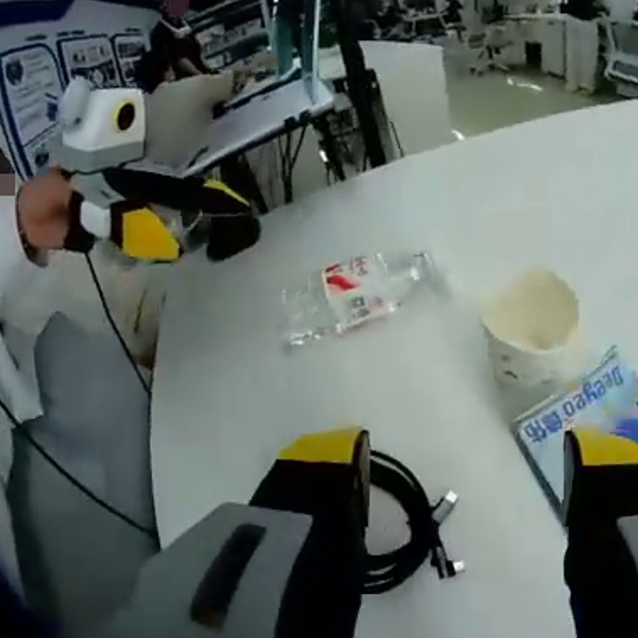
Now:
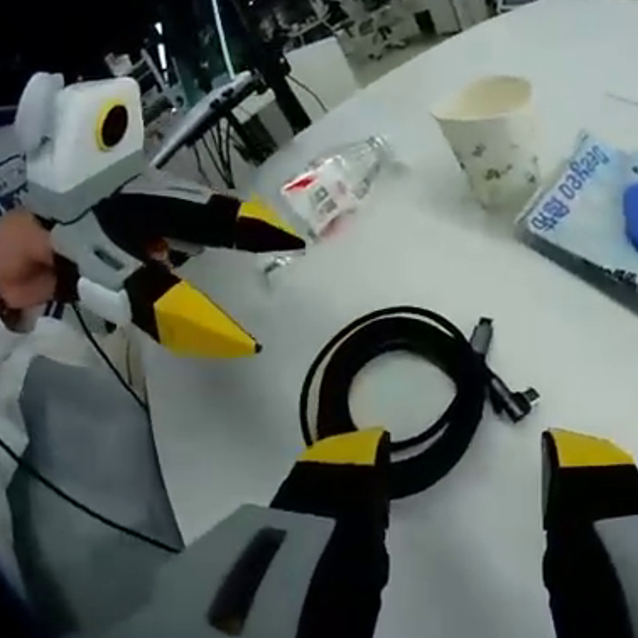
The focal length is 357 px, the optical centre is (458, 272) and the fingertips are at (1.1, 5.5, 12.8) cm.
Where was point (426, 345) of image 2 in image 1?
[399, 494]
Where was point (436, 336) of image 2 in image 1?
[406, 488]
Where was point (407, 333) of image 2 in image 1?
[384, 476]
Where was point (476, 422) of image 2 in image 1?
[417, 565]
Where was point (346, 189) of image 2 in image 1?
[383, 303]
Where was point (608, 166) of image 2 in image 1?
[620, 388]
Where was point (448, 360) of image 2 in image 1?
[411, 514]
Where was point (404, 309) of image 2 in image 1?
[386, 458]
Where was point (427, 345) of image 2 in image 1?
[400, 495]
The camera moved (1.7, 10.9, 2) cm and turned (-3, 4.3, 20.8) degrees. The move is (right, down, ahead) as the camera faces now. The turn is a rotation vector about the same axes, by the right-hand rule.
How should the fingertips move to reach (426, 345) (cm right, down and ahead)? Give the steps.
In image 1: (399, 494)
Lens distortion: too large to triangulate
Estimated depth ≈ 19.6 cm
Right of the camera = (x − centre x) × depth ÷ focal length = (426 − 458) × 19.6 ÷ 357 = -1.8 cm
Down from the camera = (y − centre y) × depth ÷ focal length = (345 − 272) × 19.6 ÷ 357 = 4.0 cm
Offset = (right, down, depth) − fingertips = (-1.8, 4.0, 19.6) − (1.1, 5.5, 12.8) = (-2.9, -1.5, 6.8) cm
Between the fingers? no
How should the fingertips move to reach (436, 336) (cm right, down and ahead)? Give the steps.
In image 1: (406, 488)
Lens distortion: too large to triangulate
Estimated depth ≈ 19.3 cm
Right of the camera = (x − centre x) × depth ÷ focal length = (436 − 458) × 19.3 ÷ 357 = -1.2 cm
Down from the camera = (y − centre y) × depth ÷ focal length = (336 − 272) × 19.3 ÷ 357 = 3.5 cm
Offset = (right, down, depth) − fingertips = (-1.2, 3.5, 19.3) − (1.1, 5.5, 12.8) = (-2.3, -2.0, 6.5) cm
Between the fingers? no
